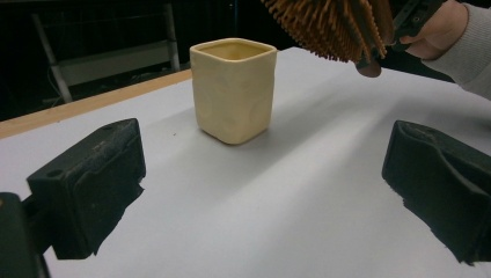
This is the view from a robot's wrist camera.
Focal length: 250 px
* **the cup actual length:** 14.0 cm
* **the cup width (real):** 9.6 cm
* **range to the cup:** 25.2 cm
